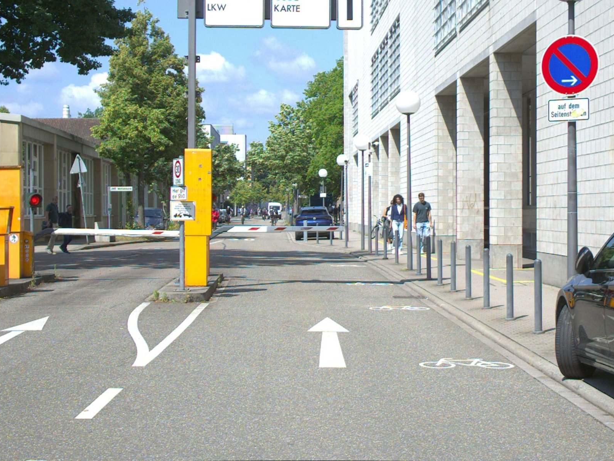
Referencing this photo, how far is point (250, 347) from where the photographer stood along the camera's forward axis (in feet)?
45.8

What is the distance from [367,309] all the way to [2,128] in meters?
33.6

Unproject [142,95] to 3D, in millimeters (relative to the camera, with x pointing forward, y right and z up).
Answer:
(62971, -7884, 6417)

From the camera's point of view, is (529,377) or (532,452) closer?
(532,452)

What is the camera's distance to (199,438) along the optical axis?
8508 mm

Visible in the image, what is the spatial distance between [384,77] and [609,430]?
191ft

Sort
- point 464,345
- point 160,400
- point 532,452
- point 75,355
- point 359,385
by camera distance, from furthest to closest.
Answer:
point 464,345 → point 75,355 → point 359,385 → point 160,400 → point 532,452

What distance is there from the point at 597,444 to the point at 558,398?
84.2 inches

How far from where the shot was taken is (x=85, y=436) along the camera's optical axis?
8.53 metres

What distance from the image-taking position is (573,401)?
10.4m

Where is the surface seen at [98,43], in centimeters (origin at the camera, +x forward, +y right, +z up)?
(3556, -565, 502)

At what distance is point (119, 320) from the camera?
1665 cm

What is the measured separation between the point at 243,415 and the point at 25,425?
156cm

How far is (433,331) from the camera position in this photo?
1580 cm

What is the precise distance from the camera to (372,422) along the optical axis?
9195 millimetres

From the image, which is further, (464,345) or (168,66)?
(168,66)

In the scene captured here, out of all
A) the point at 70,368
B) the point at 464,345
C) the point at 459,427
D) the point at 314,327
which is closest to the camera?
the point at 459,427

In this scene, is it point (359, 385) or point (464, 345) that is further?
point (464, 345)

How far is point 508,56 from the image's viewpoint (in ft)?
95.1

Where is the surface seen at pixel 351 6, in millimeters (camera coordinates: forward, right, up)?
(22544, 762, 3807)

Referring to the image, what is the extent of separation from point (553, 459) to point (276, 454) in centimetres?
167

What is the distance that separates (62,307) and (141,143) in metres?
41.1

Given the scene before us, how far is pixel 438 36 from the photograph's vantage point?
42.0 metres
